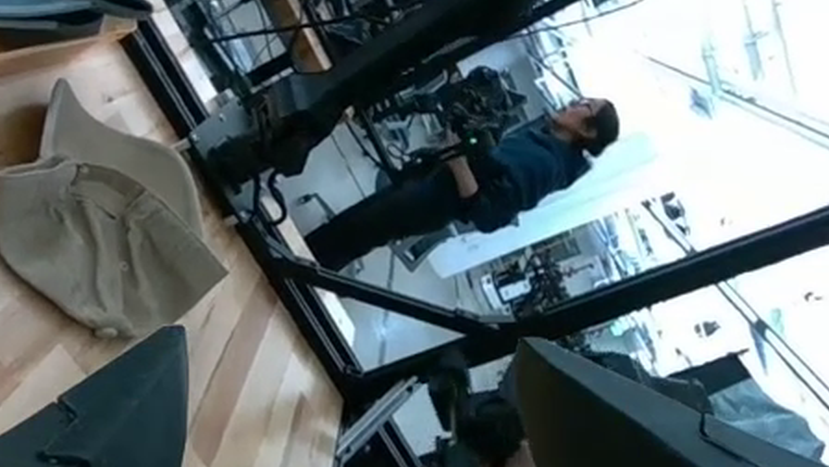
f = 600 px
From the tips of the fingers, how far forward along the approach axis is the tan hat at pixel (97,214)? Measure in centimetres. 38.6 cm
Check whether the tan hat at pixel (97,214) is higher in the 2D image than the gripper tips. Yes
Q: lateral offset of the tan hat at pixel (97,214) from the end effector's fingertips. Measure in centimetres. Left: 20.6 cm
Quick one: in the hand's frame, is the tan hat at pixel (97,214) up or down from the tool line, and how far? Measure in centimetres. Down: 7.7 cm
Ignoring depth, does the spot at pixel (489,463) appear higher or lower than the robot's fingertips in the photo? Lower
